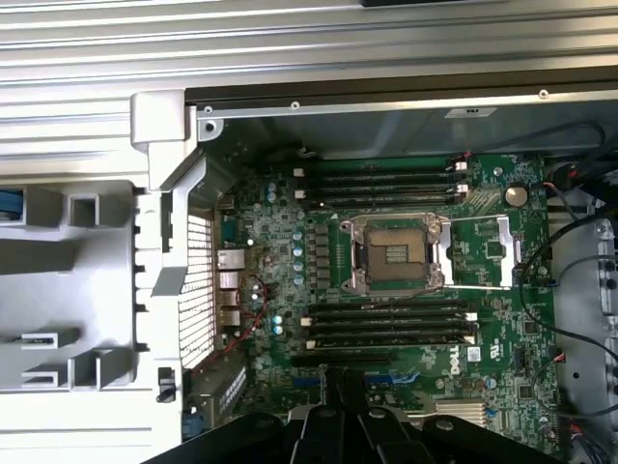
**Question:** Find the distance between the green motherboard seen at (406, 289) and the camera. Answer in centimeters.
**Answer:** 35.4 centimeters

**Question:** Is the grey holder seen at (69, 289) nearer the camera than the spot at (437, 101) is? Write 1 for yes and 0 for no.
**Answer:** 0

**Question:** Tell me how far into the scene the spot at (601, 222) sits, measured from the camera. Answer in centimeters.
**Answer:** 34.9 centimeters

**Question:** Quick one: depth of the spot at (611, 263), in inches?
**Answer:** 13.6 inches

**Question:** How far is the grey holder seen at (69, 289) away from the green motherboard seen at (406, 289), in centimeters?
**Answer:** 33.6 centimeters

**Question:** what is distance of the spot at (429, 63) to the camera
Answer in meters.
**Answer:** 0.384 meters

